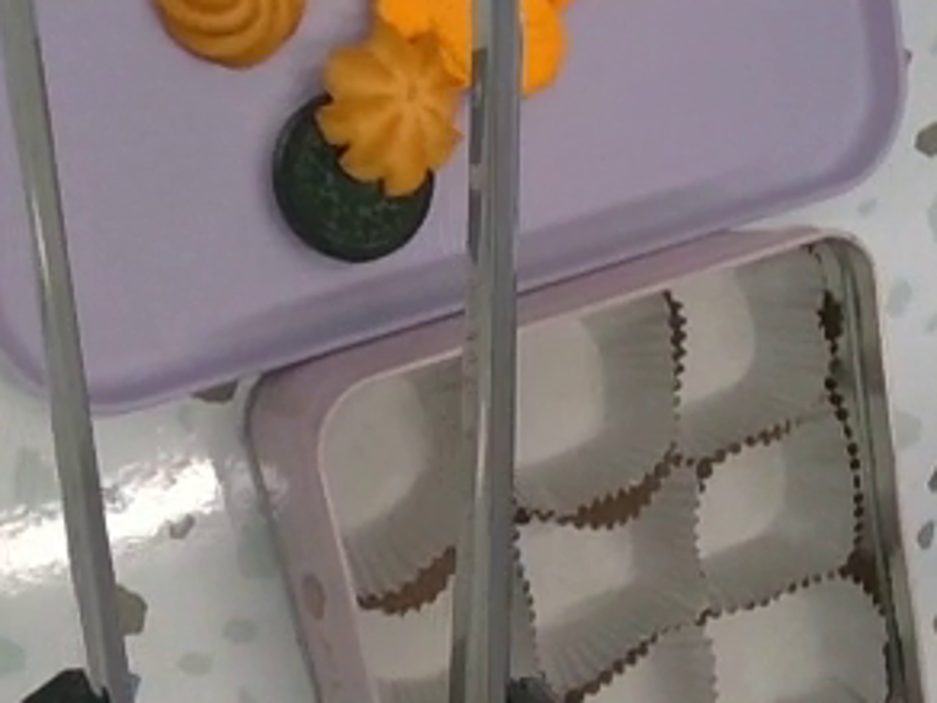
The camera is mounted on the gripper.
[request] Quick check: width of the orange flower cookie at (389,117)?
[reply] 3.6 centimeters
[request] Which is closer to the camera if you compare the purple tray and the orange flower cookie at (389,117)?
[reply] the orange flower cookie
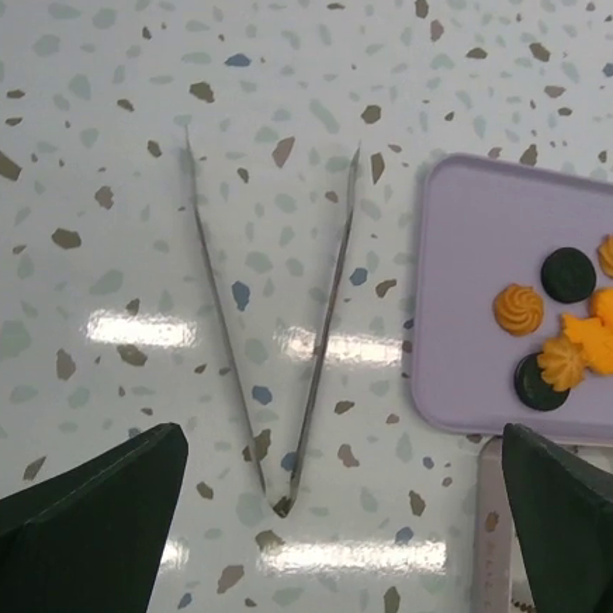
[request] Quick check: width of the black cookie at (567,270)?
[reply] 4.7 centimeters
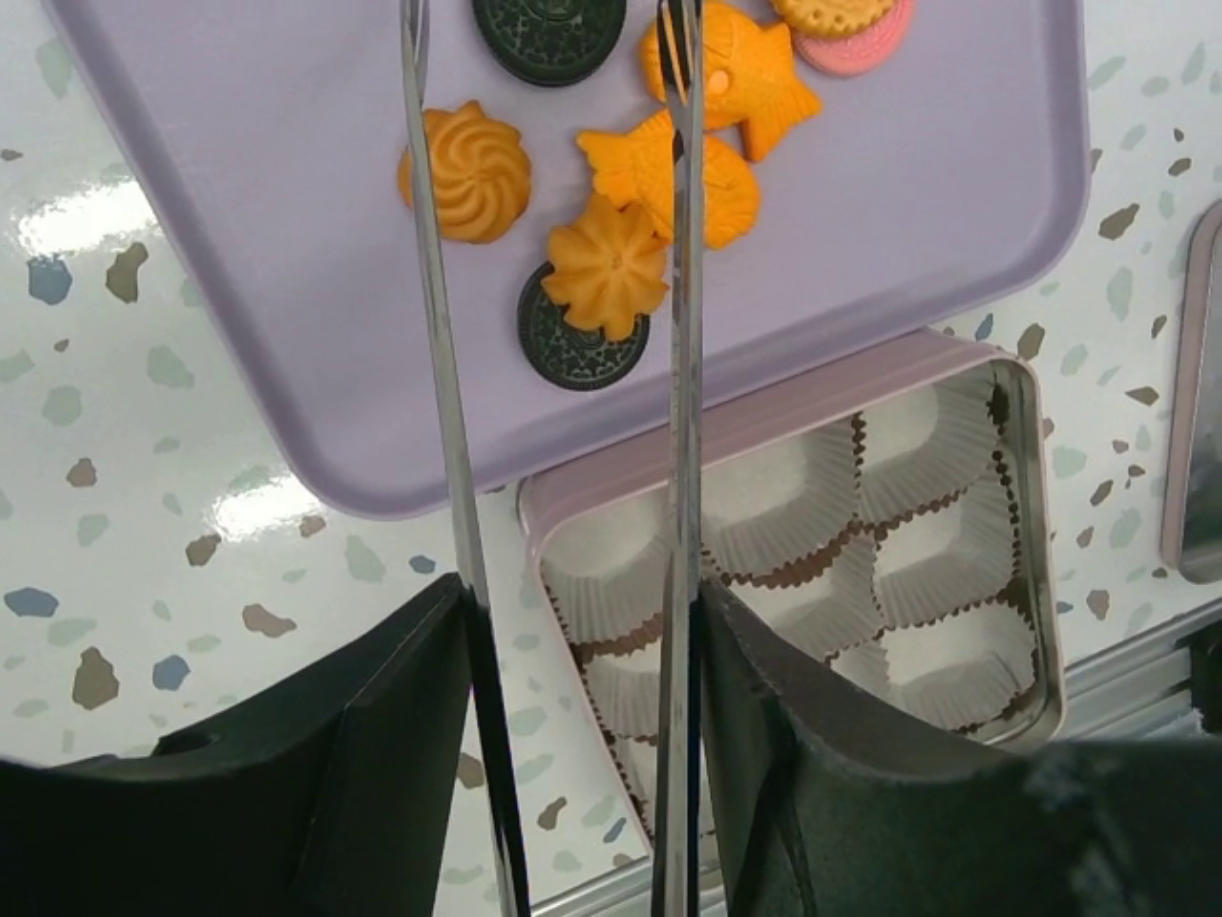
[request] Quick check: width of the orange swirl cookie at (478,157)?
[reply] 3.1 centimeters
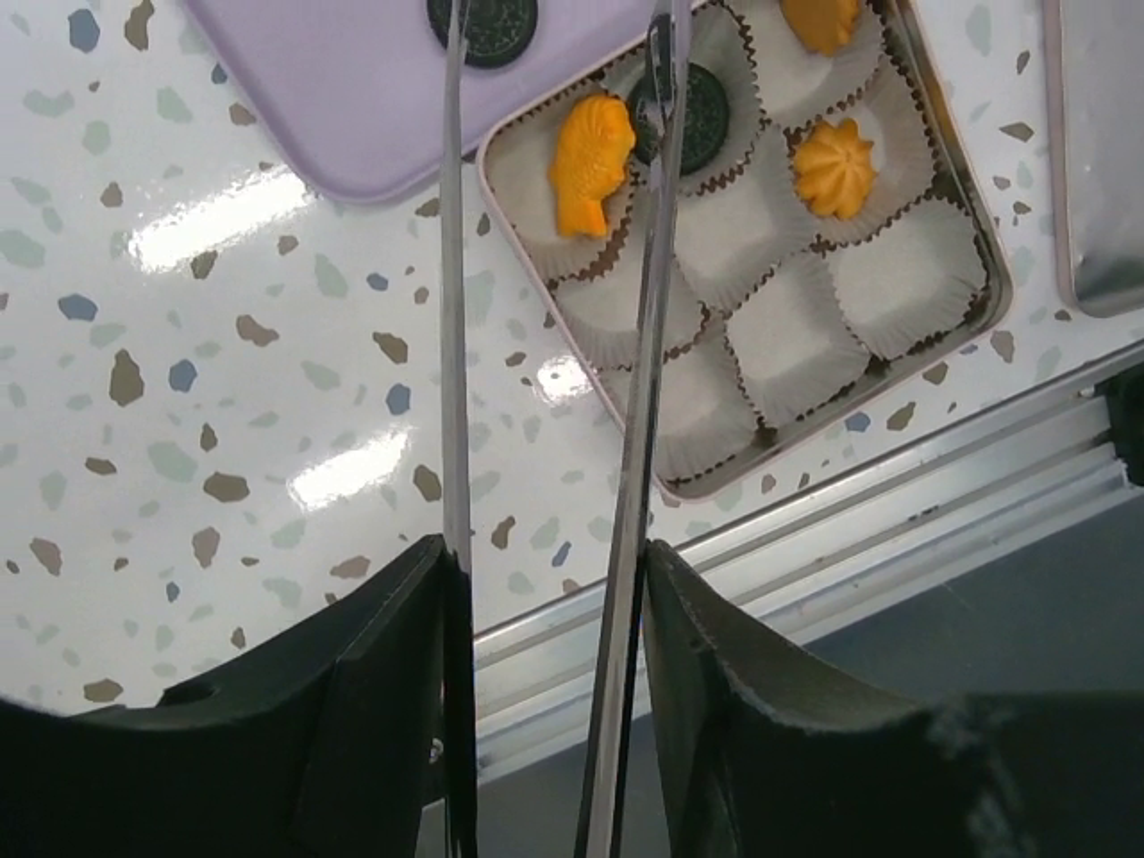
[request] Quick check: width of the orange cookie at (835,174)?
[reply] 3.3 centimeters
